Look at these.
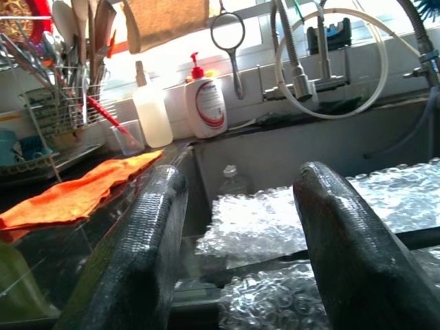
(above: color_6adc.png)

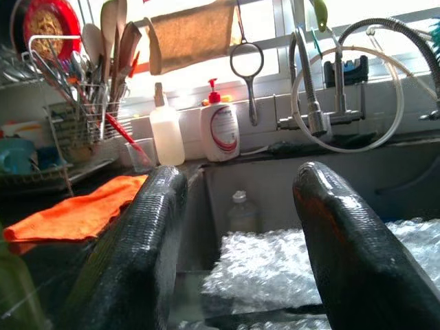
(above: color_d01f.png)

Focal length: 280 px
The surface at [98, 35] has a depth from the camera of 56.2 centimeters.
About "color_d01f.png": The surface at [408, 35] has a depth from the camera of 44.6 centimeters.
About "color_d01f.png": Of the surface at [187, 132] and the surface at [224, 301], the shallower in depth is the surface at [224, 301].
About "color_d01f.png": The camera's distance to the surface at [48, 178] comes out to 57.7 centimeters.
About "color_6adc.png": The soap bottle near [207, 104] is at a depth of 62.3 centimeters.
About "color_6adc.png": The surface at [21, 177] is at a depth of 55.7 centimeters.
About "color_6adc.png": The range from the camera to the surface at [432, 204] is 15.9 centimeters.
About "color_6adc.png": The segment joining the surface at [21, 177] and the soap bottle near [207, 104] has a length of 41.4 centimeters.
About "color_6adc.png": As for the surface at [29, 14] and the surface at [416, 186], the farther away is the surface at [29, 14].
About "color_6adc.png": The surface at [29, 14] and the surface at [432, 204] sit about 75.3 centimeters from each other.
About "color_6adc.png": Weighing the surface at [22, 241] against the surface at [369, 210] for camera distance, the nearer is the surface at [369, 210].
